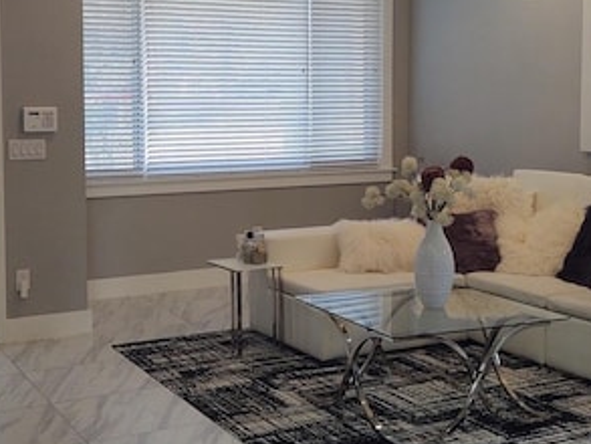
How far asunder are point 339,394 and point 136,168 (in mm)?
2884

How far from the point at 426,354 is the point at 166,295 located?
223 centimetres

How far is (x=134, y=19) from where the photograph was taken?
6.60m

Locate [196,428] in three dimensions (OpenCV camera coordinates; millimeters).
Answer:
(-415, 862, 4096)

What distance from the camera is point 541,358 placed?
198 inches

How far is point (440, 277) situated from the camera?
4333 millimetres

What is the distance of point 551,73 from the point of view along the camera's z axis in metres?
6.21

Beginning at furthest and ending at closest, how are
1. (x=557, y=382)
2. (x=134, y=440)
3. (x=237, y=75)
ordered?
(x=237, y=75) → (x=557, y=382) → (x=134, y=440)

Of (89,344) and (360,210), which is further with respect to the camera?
(360,210)

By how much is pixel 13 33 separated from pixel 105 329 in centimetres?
183

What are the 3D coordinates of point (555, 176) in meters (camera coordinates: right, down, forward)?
(1.55, -0.27, 5.79)

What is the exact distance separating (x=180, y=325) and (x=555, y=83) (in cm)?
283

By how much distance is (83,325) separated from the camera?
570cm

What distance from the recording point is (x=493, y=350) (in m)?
4.16

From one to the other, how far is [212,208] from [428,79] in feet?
6.42

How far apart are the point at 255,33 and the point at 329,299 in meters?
3.08

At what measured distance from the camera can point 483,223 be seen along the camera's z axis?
222 inches

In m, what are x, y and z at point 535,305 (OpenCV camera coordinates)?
(1.20, 0.42, 4.92)

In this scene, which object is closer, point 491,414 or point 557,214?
point 491,414

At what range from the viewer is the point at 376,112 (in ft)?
25.1

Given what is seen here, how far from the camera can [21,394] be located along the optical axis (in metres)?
4.54

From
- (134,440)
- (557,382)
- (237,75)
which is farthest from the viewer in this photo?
(237,75)

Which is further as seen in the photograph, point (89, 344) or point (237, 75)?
point (237, 75)
